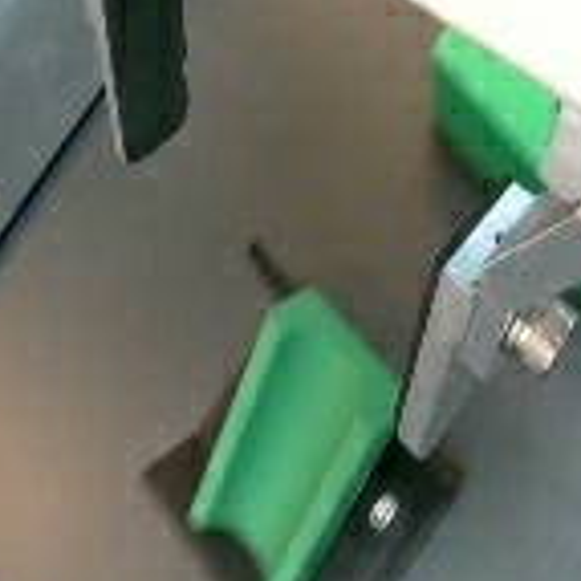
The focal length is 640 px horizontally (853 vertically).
Q: Report the depth value at pixel (x=469, y=554). [mm] Reply in plain English.
A: Measured from the camera, pixel (x=469, y=554) is 312 millimetres away.
Q: Tell me how far it is between pixel (x=509, y=318) and the point at (x=290, y=457). [mm] Reply in plain English.
A: The actual distance between pixel (x=509, y=318) and the point at (x=290, y=457) is close to 182 millimetres.
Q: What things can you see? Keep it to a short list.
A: Gripper fingers, green parts, a dark base plate, bolts, a grey surface
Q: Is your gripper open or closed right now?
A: It is open, with a wide gap between the fingers.
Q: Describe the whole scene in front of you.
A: I'm looking down at a plain grey-brown surface from between my gripper's fingers. A green, trough-shaped piece sits on a dark base plate near the bottom, with a metal finger close beside it. Another green part is partly visible at the upper right, next to something white.
Q: So which is further, pixel (x=509, y=318) or pixel (x=306, y=286)? Reply in plain English.
A: For pixel (x=509, y=318) versus pixel (x=306, y=286), the deeper object is pixel (x=306, y=286).
Q: Any idea how far pixel (x=424, y=570) is from pixel (x=469, y=554) (mm)? Reply in plain English.
A: The segment joining pixel (x=424, y=570) and pixel (x=469, y=554) has a length of 23 millimetres.
